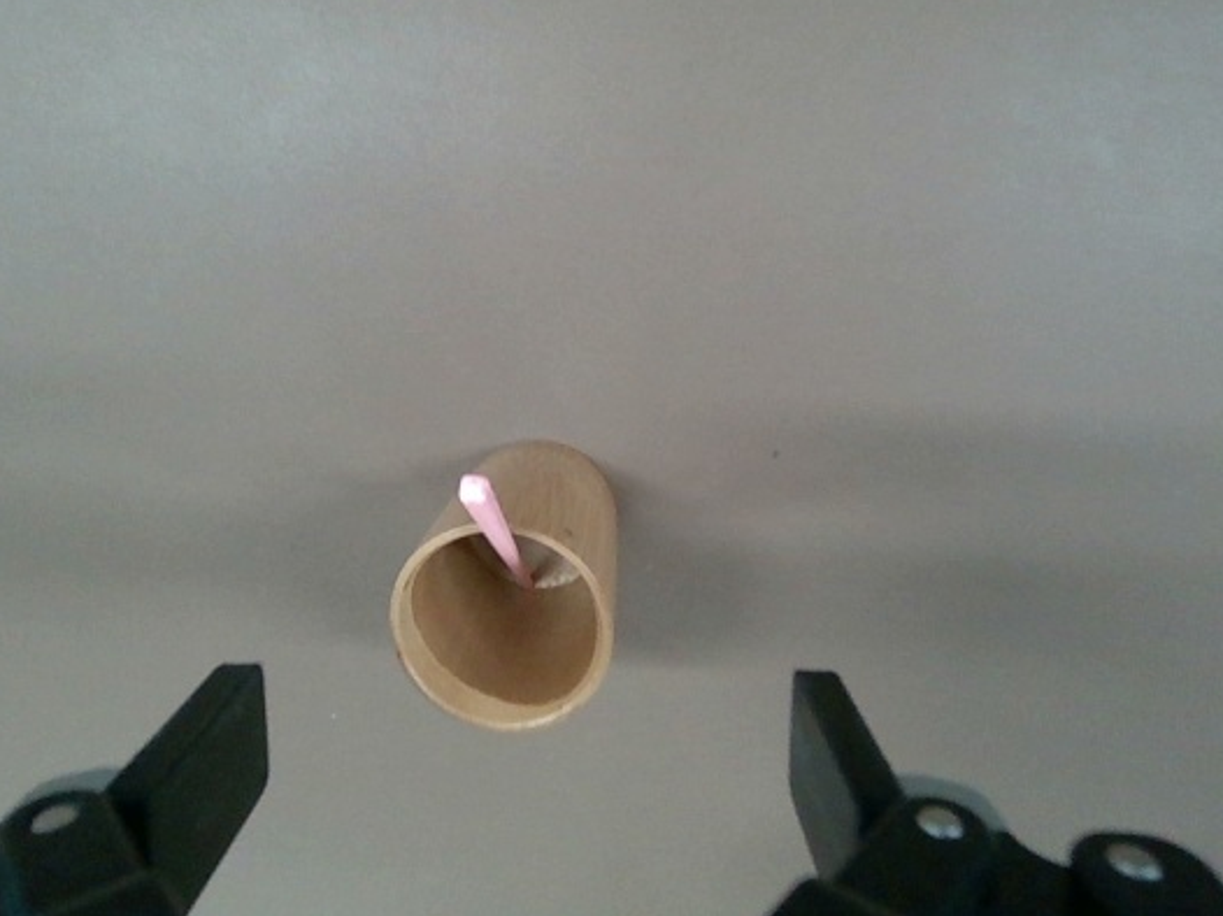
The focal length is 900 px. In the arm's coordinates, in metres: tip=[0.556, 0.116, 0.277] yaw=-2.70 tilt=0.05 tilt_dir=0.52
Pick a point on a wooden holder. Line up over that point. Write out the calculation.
Wooden holder: pixel (505, 652)
Spot straight below the gripper: (596, 416)
Gap right in the picture ≈ -0.037 m
Gap up in the picture ≈ -0.090 m
Picture right, in the arm's axes = (cos(yaw), sin(yaw)) = (cos(-2.70), sin(-2.70)) = (-0.904, -0.427)
Picture up, in the arm's axes = (-sin(yaw), cos(yaw)) = (0.427, -0.904)
Move = gap right × picture right + gap up × picture up = -0.037 × (-0.904, -0.427) + (-0.090) × (0.427, -0.904) = (-0.005, 0.097) m
New position = tip + move = (0.556, 0.116) + (-0.005, 0.097) = (0.551, 0.213) m
Length of the move = √((-0.005)² + 0.097²) = 0.097 m
Lined up before moving (within 0.02 m)? 0.097 ≥ 0.02, so no
